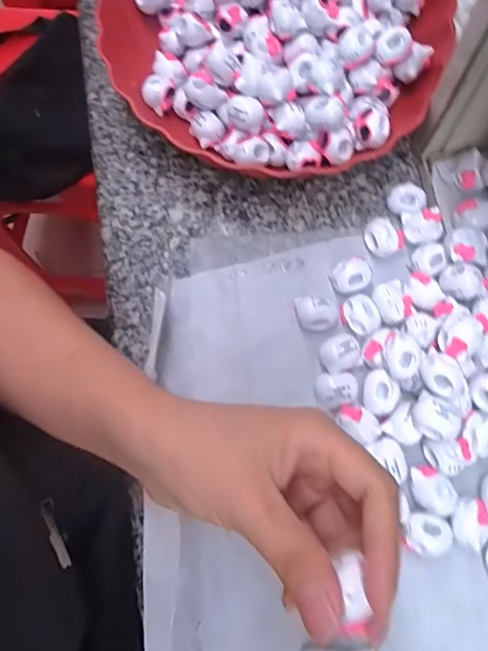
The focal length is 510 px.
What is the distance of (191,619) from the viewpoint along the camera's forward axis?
0.969 ft

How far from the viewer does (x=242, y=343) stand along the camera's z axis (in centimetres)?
32.9

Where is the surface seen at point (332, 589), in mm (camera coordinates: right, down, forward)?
(31, 88, 182)

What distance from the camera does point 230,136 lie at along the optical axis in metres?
0.334

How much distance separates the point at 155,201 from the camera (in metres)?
0.355

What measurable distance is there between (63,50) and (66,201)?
0.199 m

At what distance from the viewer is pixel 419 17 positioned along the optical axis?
0.351 meters

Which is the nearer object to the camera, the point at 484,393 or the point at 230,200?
the point at 484,393

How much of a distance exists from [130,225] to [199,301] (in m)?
0.076

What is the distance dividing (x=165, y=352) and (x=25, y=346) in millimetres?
86

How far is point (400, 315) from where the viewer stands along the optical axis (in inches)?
12.04

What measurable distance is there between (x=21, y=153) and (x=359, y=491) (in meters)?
0.603

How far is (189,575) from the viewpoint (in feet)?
0.972

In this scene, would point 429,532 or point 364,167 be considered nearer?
point 429,532

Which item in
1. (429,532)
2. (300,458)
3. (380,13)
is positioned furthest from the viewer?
(380,13)

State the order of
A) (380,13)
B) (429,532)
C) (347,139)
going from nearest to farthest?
(429,532) < (347,139) < (380,13)

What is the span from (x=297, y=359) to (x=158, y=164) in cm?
17.2

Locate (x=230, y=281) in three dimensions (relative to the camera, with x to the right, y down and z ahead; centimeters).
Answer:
(-0.8, -3.0, 33.2)

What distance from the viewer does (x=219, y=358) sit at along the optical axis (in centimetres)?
32.9

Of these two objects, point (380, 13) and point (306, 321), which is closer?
point (306, 321)

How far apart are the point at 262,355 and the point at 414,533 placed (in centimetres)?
13.0

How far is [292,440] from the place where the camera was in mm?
208

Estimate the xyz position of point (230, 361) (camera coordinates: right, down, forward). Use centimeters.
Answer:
(-0.8, 2.1, 32.8)
